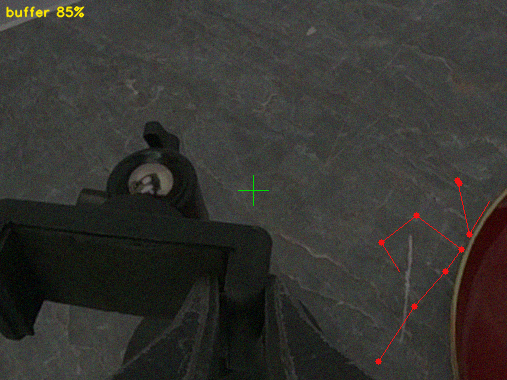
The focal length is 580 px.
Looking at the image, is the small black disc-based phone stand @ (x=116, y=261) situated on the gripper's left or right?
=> left
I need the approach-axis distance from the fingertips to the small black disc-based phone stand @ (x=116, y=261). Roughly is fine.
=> 1 centimeter
